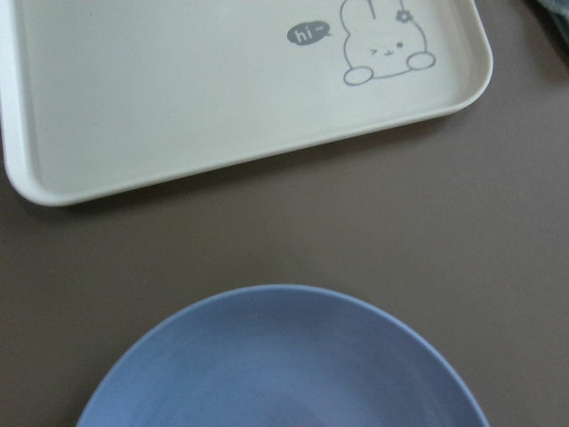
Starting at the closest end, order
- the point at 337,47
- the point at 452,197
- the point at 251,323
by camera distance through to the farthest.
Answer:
1. the point at 251,323
2. the point at 452,197
3. the point at 337,47

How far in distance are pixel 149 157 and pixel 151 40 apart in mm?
92

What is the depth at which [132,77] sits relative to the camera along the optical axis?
0.992ft

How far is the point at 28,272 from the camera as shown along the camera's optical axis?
0.925ft

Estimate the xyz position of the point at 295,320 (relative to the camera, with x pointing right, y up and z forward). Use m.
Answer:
(0.006, -0.066, 0.250)

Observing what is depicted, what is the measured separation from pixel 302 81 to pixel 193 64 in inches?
3.22

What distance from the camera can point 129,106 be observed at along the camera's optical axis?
29.8 cm

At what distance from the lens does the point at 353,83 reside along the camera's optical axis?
291 millimetres

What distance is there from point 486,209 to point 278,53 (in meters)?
0.180

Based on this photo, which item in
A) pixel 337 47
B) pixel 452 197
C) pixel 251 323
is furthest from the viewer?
pixel 337 47

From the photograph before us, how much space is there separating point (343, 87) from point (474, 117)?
0.302ft

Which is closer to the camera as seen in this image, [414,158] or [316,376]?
[316,376]

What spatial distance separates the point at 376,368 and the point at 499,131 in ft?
0.583

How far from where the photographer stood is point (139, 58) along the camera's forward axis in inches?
12.05

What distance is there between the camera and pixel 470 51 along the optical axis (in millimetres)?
292

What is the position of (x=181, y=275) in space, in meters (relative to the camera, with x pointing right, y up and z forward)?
(-0.070, -0.042, 0.276)

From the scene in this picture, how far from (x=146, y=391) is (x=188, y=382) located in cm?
2.4

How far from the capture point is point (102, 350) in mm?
270

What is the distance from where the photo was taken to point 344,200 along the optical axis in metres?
0.278

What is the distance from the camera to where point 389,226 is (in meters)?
0.274

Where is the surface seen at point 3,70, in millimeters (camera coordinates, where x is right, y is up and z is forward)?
(-212, 106, 306)

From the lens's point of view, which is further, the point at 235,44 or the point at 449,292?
the point at 235,44

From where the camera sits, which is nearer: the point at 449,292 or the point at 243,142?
the point at 449,292
